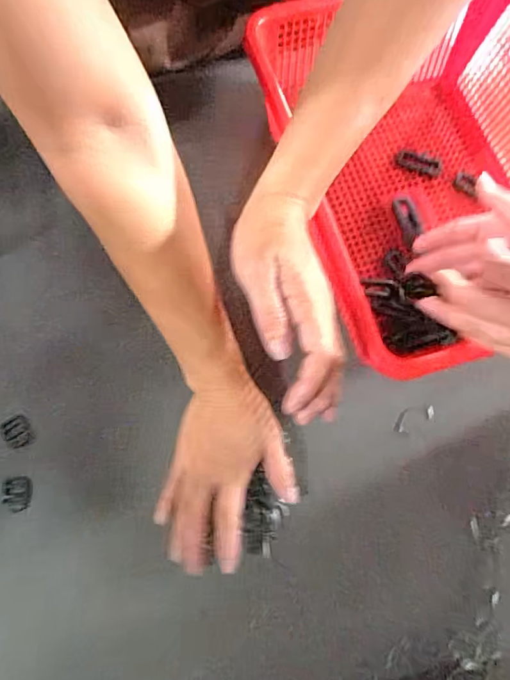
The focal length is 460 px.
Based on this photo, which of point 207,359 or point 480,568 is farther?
point 480,568

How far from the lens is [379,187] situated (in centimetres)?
49.2

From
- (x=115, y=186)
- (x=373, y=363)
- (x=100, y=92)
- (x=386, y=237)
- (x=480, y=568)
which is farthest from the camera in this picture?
(x=386, y=237)

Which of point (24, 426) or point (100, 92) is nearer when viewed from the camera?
point (100, 92)

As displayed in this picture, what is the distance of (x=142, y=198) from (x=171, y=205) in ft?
0.067

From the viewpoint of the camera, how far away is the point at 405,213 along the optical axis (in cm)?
47.6

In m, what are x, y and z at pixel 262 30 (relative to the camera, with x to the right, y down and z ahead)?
(0.006, -0.273, 0.402)

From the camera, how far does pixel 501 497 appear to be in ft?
1.342

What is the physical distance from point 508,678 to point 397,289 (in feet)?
1.114

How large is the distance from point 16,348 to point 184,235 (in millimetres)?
250

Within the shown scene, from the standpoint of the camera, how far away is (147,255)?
0.313 meters

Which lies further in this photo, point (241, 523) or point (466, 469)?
point (466, 469)

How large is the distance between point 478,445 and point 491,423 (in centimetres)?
2.5

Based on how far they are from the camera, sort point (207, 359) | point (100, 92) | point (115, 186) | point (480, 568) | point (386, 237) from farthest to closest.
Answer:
point (386, 237), point (480, 568), point (207, 359), point (115, 186), point (100, 92)

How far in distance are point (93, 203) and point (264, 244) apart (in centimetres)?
11.3

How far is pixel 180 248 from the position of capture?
318mm

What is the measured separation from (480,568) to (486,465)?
0.088 meters

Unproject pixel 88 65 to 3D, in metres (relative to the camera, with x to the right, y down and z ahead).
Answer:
(-0.089, -0.146, 0.242)

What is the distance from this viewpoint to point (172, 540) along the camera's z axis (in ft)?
1.259

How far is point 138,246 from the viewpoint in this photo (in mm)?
308

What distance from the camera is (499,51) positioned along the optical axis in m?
0.469

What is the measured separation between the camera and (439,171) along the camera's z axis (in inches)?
19.40

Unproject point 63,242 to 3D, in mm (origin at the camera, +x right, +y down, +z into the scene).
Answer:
(-205, -104, 487)
